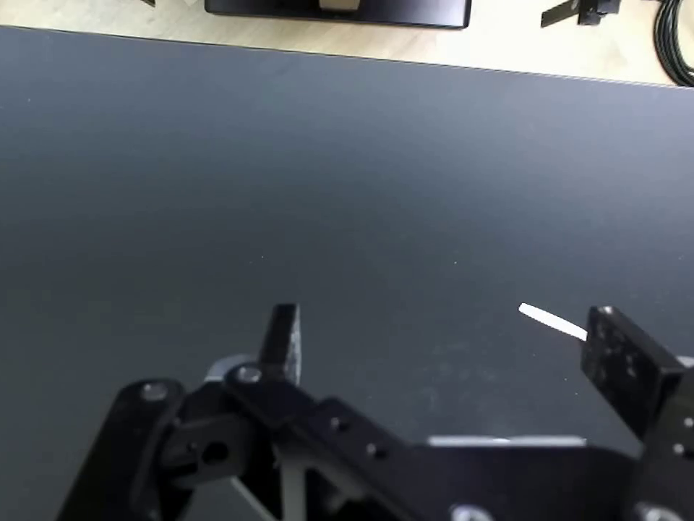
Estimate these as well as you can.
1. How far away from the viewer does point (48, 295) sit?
616 millimeters
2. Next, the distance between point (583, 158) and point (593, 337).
492 millimeters
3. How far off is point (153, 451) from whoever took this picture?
91 millimeters
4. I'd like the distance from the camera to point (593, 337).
156 millimeters
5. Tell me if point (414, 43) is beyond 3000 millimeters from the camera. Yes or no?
no
